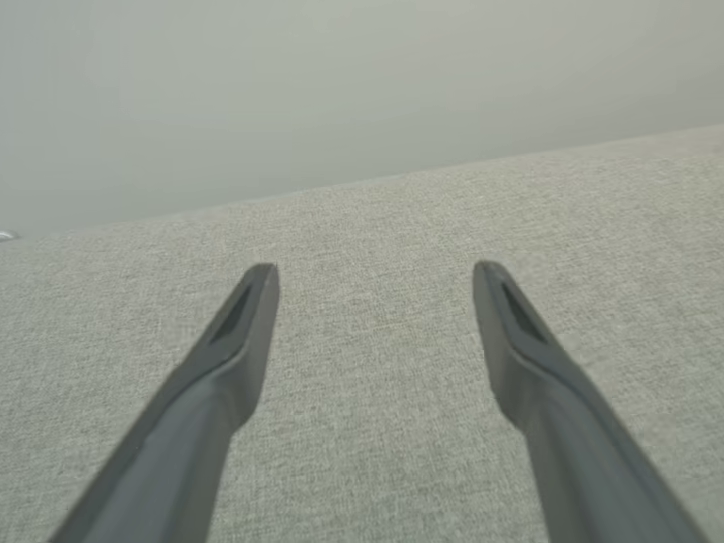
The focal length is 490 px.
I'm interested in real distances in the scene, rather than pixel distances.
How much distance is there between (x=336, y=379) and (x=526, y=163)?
0.234 meters

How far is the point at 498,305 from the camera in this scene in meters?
0.092

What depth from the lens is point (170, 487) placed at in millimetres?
63

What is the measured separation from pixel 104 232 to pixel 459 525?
28.4 centimetres

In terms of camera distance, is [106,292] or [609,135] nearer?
[106,292]

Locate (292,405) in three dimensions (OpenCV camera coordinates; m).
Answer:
(-0.026, 0.050, 0.183)

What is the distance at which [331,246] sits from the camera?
0.266 metres

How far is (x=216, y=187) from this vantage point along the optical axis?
57.9cm

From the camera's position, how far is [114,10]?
1.478ft

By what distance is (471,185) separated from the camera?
31.6 centimetres

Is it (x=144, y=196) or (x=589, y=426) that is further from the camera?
(x=144, y=196)

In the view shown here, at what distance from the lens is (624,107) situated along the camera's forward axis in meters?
0.596

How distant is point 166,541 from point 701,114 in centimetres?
76.7

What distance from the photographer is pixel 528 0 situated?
0.501m

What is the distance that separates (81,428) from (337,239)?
149mm

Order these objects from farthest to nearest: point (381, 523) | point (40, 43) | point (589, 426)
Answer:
1. point (40, 43)
2. point (381, 523)
3. point (589, 426)

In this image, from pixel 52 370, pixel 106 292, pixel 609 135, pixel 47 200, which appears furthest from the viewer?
pixel 609 135

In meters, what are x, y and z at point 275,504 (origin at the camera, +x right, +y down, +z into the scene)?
(-0.027, 0.073, 0.155)

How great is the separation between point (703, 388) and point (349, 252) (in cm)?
16.2

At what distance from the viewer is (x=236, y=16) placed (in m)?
0.469

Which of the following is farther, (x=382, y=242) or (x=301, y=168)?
(x=301, y=168)

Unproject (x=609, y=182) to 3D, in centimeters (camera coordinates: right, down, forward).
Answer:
(15.3, -5.5, 29.8)

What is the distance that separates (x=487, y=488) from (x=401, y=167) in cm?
48.9
